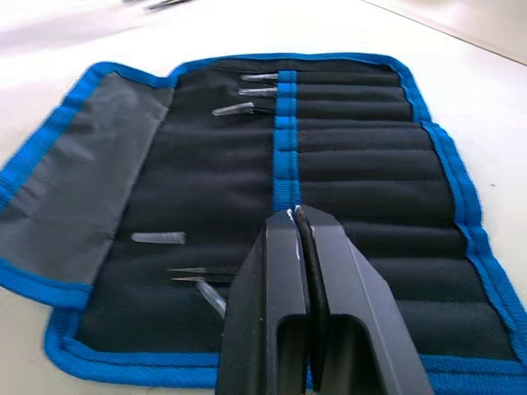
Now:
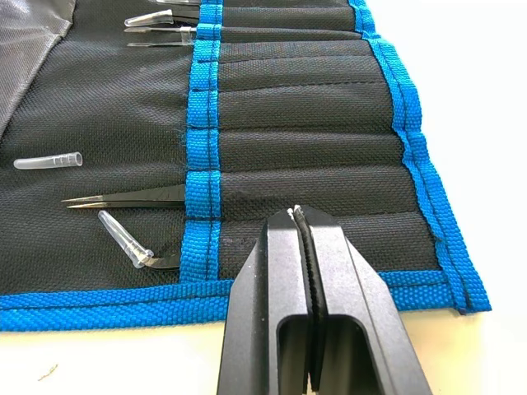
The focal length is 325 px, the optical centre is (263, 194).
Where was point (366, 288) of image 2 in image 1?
on the gripper
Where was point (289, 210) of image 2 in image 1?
on the gripper
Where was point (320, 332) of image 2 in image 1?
on the gripper
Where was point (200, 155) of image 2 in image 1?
hidden
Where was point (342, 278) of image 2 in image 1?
on the gripper
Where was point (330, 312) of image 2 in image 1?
on the gripper
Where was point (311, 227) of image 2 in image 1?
on the gripper
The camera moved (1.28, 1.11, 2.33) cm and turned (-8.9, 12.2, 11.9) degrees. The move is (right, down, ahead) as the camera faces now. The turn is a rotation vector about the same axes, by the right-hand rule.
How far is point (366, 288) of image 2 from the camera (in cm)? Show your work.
Match in image 1: it moves with the camera, so can't triangulate
Depth ~ 6.3 cm
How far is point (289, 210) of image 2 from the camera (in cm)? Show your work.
Match in image 1: it moves with the camera, so can't triangulate
Depth ~ 9.8 cm
